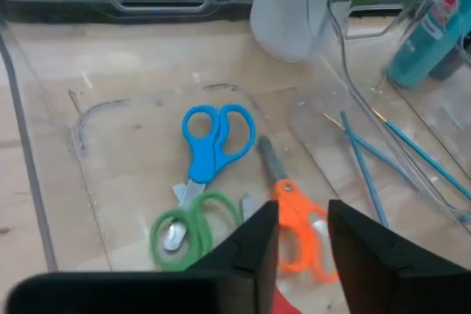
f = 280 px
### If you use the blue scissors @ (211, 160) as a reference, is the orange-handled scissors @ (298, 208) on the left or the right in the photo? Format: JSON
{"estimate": "right"}

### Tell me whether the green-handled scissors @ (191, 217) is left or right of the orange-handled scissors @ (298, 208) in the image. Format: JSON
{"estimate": "left"}

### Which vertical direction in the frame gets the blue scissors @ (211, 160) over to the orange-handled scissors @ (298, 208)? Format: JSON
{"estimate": "down"}

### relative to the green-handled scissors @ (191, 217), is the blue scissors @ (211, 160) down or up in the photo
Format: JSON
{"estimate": "up"}

